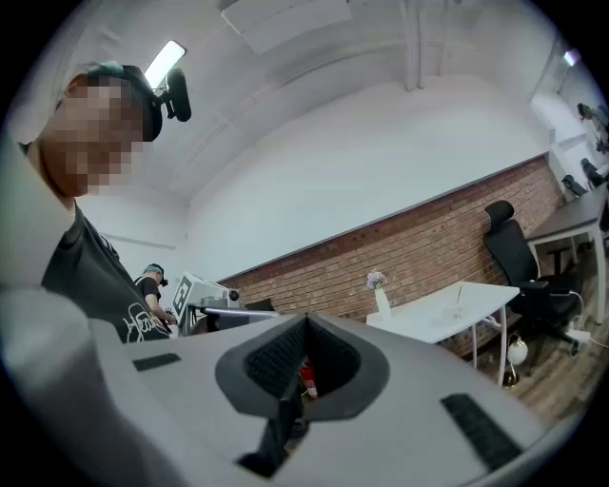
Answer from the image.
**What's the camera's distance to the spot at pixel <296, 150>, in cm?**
~147.2 centimetres

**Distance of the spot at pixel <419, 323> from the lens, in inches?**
~23.3 inches

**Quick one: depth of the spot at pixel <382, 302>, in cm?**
~83.5 centimetres

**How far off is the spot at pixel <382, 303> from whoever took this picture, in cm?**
~83.4 centimetres

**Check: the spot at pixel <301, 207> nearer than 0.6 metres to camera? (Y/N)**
N

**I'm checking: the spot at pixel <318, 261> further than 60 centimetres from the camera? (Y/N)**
Y

